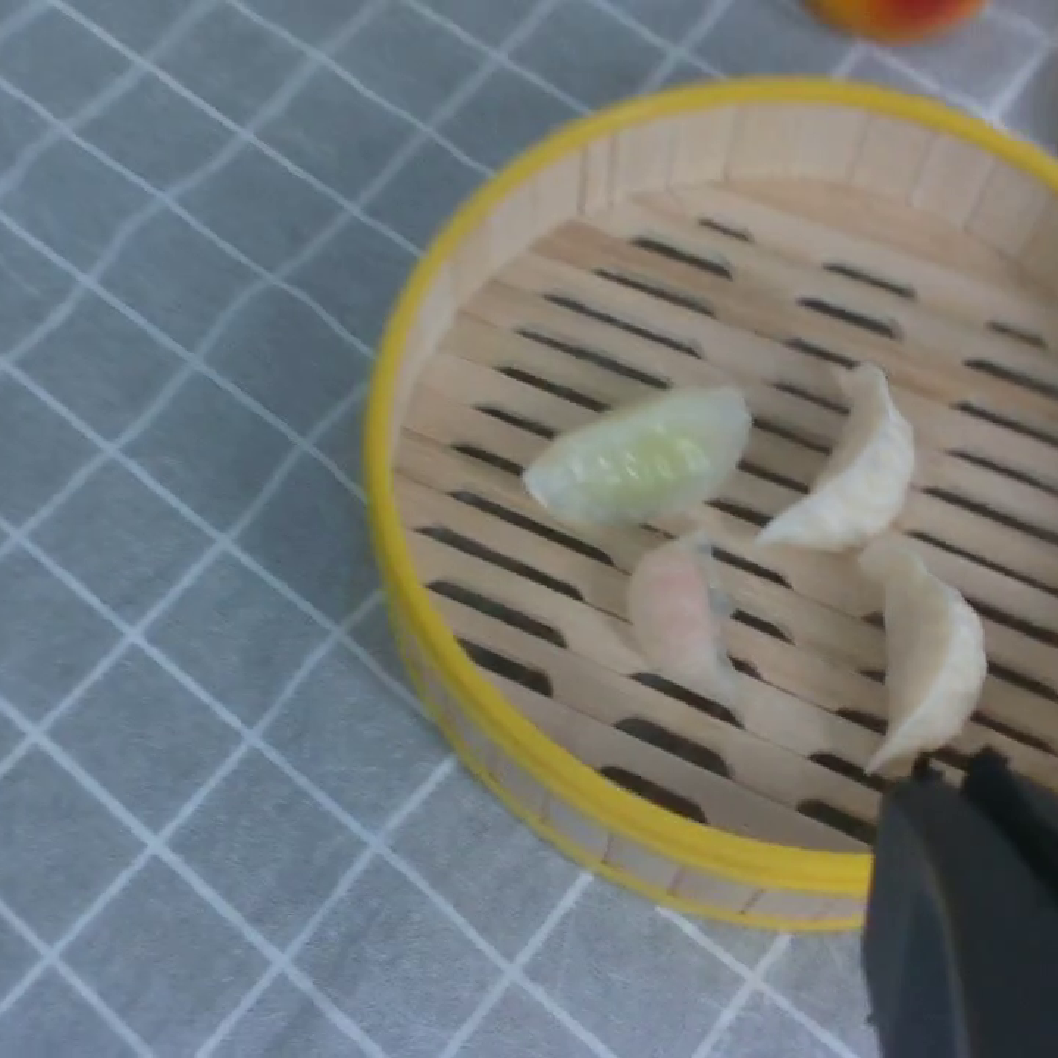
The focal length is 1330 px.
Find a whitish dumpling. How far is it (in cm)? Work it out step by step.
Location: (847, 512)
Opposite edges: (816, 549), (890, 395)
Size in pixels = √((890 − 816)² + (549 − 395)²) = 171 px
Physical size ≈ 4.7 cm
Distance = focal length × physical size ÷ size in pixels = 1330 × 4.7 ÷ 171 = 36.6 cm
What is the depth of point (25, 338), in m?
0.438
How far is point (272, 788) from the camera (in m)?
0.373
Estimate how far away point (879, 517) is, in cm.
36.3
